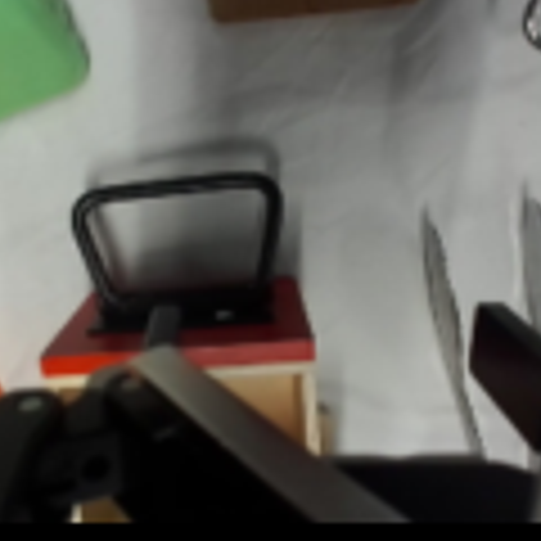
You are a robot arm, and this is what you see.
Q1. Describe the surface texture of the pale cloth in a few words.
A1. slightly wrinkled

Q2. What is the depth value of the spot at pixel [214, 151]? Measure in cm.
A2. Close to 28.6 cm.

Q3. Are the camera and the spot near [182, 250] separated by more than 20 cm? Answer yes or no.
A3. yes

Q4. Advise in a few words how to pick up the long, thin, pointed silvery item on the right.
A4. carefully, away from the pointed tip

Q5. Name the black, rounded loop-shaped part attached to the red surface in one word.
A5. handle

